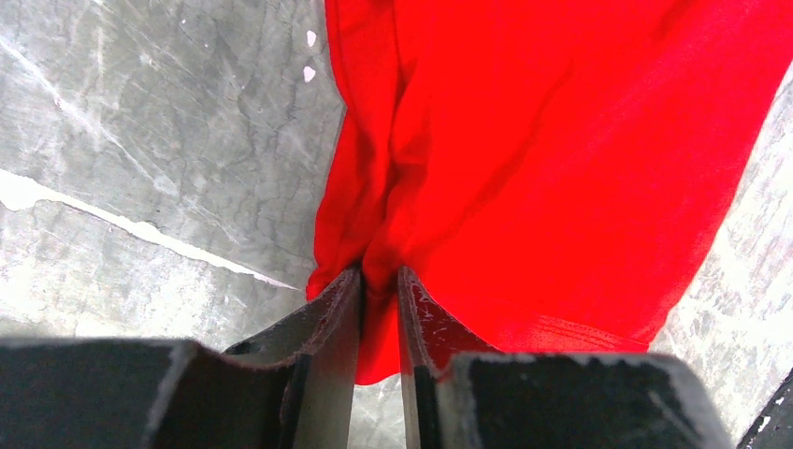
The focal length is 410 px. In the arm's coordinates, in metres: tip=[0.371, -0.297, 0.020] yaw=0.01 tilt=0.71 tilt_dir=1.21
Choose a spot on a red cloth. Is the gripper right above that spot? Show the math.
Red cloth: at (555, 119)
Spot straight below the gripper: (378, 274)
Gap right in the image ~ 0.068 m
Gap up in the image ~ 0.056 m
Image right, in the arm's axes = (cos(yaw), sin(yaw)) = (cos(0.01), sin(0.01)) = (1.000, 0.010)
Image up, in the arm's axes = (-sin(yaw), cos(yaw)) = (-0.010, 1.000)
Move = gap right * image right + gap up * image up = 0.068 * (1.000, 0.010) + 0.056 * (-0.010, 1.000) = (0.067, 0.057) m
New position = tip + move = (0.371, -0.297) + (0.067, 0.057) = (0.438, -0.240) m
Distance to move = sqrt(0.067**2 + 0.057**2) = 0.088 m
Lined up (within 0.02 m)? 0.088 >= 0.02, so no
